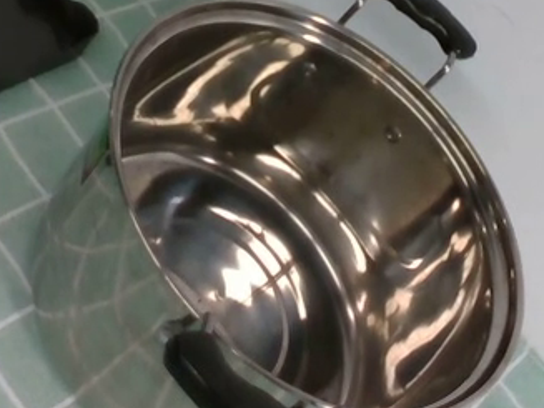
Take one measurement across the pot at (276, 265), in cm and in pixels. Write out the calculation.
Physical size ~ 24.3 cm
Edges: (35, 287), (496, 193)
Apparent size = sqrt((496 - 35)**2 + (287 - 193)**2) = 470 px
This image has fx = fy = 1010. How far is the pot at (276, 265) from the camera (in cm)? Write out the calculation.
Distance = focal length * physical size / apparent size = 1010 * 24.3 / 470 = 52.2 cm
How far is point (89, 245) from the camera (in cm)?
43.6
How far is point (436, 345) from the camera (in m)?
0.521
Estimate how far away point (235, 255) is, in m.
0.568
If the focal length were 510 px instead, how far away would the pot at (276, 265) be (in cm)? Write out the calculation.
Distance = focal length * physical size / apparent size = 510 * 24.3 / 470 = 26.4 cm
